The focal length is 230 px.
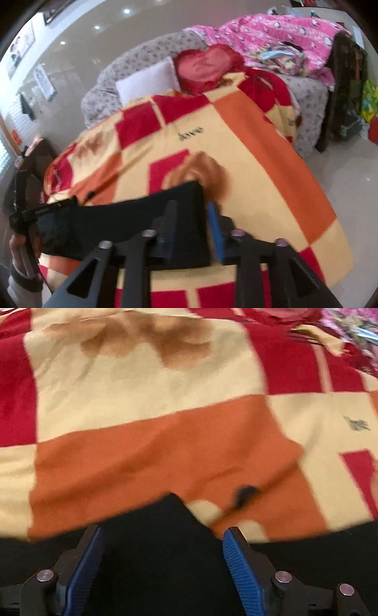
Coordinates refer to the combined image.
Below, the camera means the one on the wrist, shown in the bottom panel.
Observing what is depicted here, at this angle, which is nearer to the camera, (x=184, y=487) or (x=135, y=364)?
(x=184, y=487)

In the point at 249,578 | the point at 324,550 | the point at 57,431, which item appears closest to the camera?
the point at 249,578

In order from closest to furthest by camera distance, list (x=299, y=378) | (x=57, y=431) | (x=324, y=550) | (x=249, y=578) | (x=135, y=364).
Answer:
(x=249, y=578) → (x=324, y=550) → (x=57, y=431) → (x=135, y=364) → (x=299, y=378)

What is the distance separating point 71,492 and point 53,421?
0.085 metres

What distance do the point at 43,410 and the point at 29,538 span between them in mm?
132

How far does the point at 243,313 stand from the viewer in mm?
403

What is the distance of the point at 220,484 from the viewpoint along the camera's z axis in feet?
0.613

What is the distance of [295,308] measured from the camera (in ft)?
2.130

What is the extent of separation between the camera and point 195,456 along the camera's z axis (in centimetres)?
20.2

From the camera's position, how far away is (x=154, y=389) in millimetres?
230

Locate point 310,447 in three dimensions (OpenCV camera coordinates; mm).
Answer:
(139, -19, 243)

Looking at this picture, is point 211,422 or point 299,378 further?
point 299,378

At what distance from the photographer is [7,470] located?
0.521 ft

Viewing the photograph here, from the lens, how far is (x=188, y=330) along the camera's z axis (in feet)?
0.767

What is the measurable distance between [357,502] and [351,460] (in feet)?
0.204

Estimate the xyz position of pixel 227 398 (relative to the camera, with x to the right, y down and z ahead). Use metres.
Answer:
(0.042, -0.067, 0.239)

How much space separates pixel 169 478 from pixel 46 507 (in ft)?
0.329

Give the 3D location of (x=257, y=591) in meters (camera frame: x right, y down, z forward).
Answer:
(0.024, 0.043, 0.067)

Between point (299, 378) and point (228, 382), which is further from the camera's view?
point (299, 378)

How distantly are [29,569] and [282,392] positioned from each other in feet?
0.991

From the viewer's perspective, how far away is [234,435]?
0.220 m

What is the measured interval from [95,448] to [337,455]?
0.887ft

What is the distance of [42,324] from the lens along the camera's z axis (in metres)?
0.239
